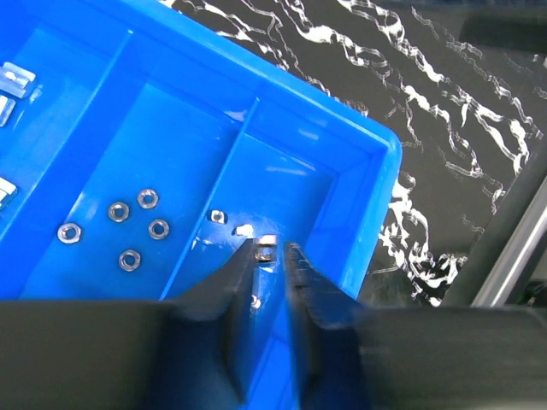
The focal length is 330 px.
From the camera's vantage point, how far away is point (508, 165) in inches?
12.75

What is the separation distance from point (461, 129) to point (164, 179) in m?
0.274

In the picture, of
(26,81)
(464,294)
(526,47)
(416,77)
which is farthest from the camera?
(416,77)

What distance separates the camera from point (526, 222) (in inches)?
12.56

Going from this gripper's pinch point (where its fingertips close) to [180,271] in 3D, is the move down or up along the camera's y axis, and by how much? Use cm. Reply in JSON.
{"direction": "down", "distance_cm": 2.4}

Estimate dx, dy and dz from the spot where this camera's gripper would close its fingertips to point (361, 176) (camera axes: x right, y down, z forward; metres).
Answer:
(0.057, -0.040, 0.064)

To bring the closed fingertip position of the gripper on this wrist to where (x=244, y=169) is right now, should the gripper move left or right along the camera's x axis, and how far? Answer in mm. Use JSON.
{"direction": "left", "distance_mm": 20}

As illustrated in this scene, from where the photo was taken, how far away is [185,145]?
0.243 m

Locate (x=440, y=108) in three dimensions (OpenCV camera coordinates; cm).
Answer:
(15.7, -9.4, 31.3)

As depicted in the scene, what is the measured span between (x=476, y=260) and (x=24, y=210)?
33.9cm

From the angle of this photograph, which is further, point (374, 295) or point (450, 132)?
point (450, 132)

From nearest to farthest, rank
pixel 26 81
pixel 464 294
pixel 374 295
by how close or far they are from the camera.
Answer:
1. pixel 26 81
2. pixel 374 295
3. pixel 464 294

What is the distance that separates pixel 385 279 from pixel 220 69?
203mm

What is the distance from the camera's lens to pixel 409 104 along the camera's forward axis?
0.306 meters

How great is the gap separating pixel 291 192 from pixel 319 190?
0.91 inches

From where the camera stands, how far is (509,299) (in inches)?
11.78

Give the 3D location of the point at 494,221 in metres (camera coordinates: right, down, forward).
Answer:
(0.206, 0.013, 0.310)

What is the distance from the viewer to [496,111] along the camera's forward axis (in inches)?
12.98

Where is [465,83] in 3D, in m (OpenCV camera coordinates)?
(0.188, -0.123, 0.326)

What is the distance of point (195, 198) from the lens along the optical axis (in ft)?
0.787

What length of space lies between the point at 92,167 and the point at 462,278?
1.017ft

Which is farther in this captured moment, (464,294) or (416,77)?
(416,77)

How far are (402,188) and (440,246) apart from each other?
0.062 metres

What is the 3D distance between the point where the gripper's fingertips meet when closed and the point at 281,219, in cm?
10.4

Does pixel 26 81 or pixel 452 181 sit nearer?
pixel 26 81

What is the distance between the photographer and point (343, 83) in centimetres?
29.2

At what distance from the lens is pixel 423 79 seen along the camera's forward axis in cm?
31.4
